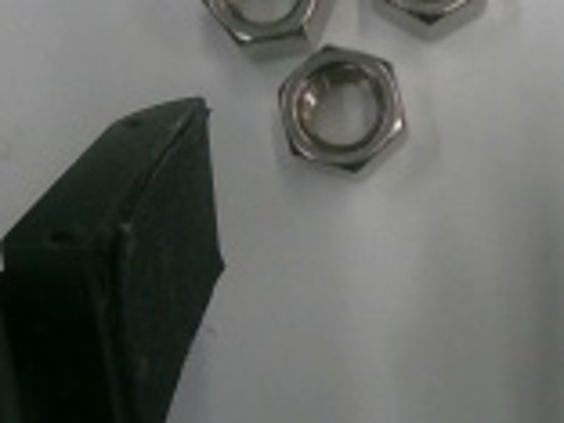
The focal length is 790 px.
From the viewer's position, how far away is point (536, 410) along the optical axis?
0.135 metres

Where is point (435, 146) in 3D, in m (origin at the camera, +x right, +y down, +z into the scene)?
(0.029, -0.012, 0.142)

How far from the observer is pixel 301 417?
0.471 ft

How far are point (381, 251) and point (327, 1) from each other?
0.047 meters

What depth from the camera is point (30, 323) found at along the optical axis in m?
0.072

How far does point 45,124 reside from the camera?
157 millimetres

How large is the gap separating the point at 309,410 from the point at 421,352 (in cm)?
2.3

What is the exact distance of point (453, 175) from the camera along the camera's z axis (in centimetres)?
14.1

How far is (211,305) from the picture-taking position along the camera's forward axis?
0.148 meters

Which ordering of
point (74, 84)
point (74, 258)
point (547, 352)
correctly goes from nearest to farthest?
point (74, 258) < point (547, 352) < point (74, 84)

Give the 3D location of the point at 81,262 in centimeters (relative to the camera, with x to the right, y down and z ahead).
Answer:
(-1.7, 0.4, 7.0)

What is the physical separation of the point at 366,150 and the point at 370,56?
1.7 centimetres

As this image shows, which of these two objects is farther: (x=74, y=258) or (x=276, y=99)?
(x=276, y=99)

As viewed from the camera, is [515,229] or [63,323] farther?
[515,229]

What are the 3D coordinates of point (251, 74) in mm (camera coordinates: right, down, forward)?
(-5, -26, 150)

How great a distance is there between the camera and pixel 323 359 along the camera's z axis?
0.471ft

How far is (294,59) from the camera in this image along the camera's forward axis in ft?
0.489

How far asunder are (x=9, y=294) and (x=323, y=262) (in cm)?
8.0

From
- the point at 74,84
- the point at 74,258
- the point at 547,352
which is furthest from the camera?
the point at 74,84

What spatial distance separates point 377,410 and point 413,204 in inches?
1.48

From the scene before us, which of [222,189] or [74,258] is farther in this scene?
[222,189]

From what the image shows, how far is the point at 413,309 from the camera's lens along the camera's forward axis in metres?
0.141

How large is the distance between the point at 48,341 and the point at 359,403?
3.18 inches
